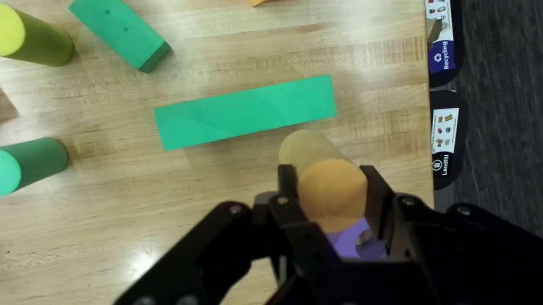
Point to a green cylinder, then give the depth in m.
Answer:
(42, 163), 0.276 m

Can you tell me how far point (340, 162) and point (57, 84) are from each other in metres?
0.302

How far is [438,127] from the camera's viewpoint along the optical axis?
0.881 meters

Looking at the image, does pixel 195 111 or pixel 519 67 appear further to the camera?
pixel 519 67

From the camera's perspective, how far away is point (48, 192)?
32.3 cm

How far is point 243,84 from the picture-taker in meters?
0.332

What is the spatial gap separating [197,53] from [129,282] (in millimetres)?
264

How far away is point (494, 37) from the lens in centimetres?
143.6

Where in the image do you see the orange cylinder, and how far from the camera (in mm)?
(333,194), 145 mm

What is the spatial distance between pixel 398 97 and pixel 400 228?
280 millimetres

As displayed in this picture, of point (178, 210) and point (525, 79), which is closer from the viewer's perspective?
point (178, 210)

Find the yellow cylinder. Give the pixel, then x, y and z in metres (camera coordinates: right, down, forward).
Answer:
(46,40), at (-0.187, -0.093, 0.259)

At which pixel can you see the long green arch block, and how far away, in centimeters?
(246, 112), 26.0 centimeters

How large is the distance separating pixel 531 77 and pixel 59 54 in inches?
75.07

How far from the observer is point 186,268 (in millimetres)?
87

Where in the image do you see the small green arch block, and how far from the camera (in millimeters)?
(118, 34), 274 millimeters

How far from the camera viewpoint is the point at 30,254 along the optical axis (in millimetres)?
330

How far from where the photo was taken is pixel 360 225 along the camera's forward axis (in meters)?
0.333

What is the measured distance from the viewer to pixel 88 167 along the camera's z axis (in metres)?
0.324

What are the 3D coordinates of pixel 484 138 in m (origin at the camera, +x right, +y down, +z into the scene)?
(1.047, -0.070, 1.534)

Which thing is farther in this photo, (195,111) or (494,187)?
(494,187)

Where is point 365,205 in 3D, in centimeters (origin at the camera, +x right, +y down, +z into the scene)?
(4.5, 2.5, 14.9)
